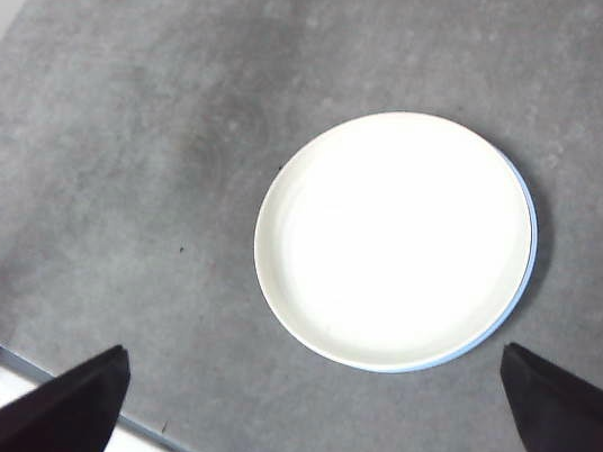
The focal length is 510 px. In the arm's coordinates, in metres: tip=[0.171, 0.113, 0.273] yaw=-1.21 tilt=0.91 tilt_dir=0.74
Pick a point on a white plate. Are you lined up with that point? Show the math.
White plate: pixel (395, 240)
Where the gripper would land if lowered vertically: (480, 442)
Offset right in the picture: about -0.042 m
Offset up in the picture: about 0.145 m
Picture right, in the arm's axes = (cos(yaw), sin(yaw)) = (cos(-1.21), sin(-1.21)) = (0.353, -0.936)
Picture up, in the arm's axes = (-sin(yaw), cos(yaw)) = (0.936, 0.353)
Move = offset right * picture right + offset up * picture up = -0.042 * (0.353, -0.936) + 0.145 * (0.936, 0.353) = (0.121, 0.090) m
New position = tip + move = (0.171, 0.113) + (0.121, 0.090) = (0.292, 0.203) m
Length of the move = sqrt(0.121^2 + 0.090^2) = 0.151 m
Lined up (within 0.02 m)? 0.151 >= 0.02, so no
